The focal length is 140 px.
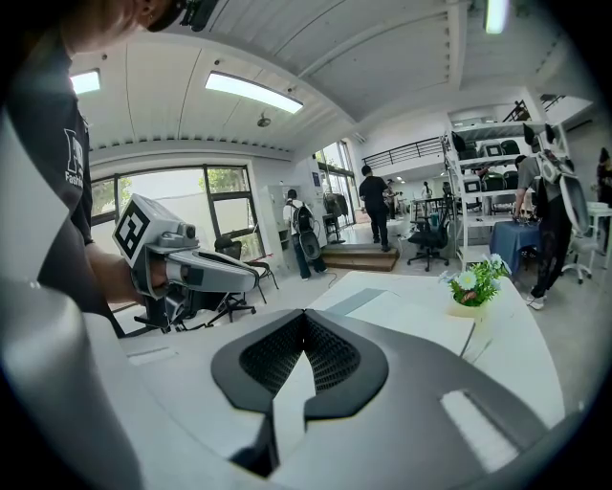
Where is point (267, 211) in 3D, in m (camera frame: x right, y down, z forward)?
(-0.806, -0.556, 2.811)

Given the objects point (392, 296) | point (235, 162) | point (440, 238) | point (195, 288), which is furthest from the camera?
point (235, 162)

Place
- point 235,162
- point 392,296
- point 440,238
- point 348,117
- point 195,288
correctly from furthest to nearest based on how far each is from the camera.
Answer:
point 235,162
point 348,117
point 440,238
point 392,296
point 195,288

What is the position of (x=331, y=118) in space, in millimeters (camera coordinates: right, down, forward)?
(458, -2336, 2282)

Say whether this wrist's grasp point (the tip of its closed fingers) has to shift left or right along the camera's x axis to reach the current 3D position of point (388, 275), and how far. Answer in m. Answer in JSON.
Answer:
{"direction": "right", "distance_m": 0.374}

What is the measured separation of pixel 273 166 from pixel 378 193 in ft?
8.127

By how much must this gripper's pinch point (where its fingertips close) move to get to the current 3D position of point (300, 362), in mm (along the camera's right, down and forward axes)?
(-9, 236, 174)

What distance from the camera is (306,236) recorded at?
8.221ft

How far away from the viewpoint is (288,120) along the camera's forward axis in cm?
215.5

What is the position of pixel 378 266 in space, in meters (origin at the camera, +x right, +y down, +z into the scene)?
(1.138, 0.432, 2.172)

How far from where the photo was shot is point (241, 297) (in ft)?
6.940

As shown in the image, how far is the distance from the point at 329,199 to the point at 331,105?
2584mm

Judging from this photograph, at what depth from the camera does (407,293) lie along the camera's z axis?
43.8 centimetres

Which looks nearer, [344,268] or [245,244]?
[344,268]

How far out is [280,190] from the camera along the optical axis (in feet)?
9.316

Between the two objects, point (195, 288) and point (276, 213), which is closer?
point (195, 288)

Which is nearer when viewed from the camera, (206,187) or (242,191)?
(206,187)

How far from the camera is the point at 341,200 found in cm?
433.0

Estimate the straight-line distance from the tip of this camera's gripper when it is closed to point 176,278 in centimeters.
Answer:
14.5

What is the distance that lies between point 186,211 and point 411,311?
10.520 ft

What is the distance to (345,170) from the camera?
5119mm

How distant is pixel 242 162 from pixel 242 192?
0.685m

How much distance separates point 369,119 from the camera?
2.084m

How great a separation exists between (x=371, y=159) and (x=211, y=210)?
20.736 feet

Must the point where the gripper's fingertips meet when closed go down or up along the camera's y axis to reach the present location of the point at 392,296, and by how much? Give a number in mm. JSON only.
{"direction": "down", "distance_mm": 93}

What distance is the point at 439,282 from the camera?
1.380ft

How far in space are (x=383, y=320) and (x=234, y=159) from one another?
11.060 feet
